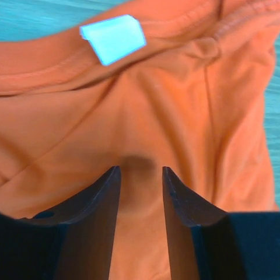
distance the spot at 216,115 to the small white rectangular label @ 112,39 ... 0.091 m
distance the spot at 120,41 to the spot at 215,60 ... 0.070 m
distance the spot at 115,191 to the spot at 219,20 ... 0.138 m
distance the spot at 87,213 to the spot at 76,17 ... 0.117 m
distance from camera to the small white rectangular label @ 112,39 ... 0.124 m
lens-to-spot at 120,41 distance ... 0.127 m
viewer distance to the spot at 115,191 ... 0.127 m
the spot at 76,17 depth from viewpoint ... 0.137 m
